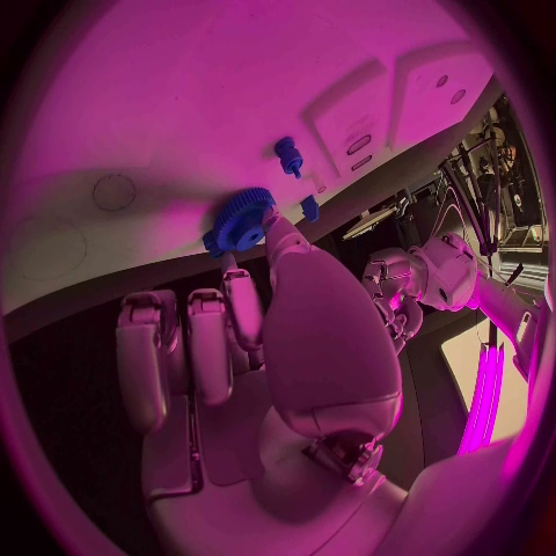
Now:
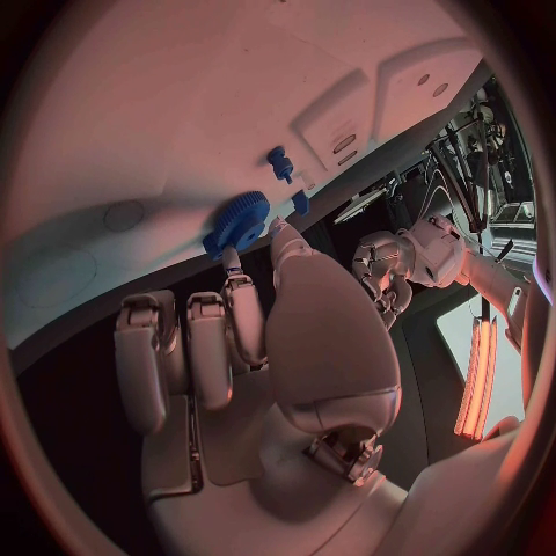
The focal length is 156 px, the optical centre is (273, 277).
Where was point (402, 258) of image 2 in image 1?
[414, 278]
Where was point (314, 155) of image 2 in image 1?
[326, 156]
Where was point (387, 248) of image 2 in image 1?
[399, 266]
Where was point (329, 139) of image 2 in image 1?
[343, 136]
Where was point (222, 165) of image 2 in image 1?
[224, 150]
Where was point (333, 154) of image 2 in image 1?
[346, 155]
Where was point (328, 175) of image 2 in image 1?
[340, 181]
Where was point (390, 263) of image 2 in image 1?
[402, 282]
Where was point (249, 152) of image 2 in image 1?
[254, 139]
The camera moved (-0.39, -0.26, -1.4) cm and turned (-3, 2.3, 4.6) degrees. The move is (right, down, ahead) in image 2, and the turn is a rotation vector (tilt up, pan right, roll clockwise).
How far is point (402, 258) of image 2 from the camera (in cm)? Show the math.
In image 1: (414, 278)
Lens distortion: too large to triangulate
Estimated depth ≈ 21.1 cm
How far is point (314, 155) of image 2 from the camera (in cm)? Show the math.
In image 1: (326, 156)
Lens distortion: too large to triangulate
Estimated depth ≈ 12.7 cm
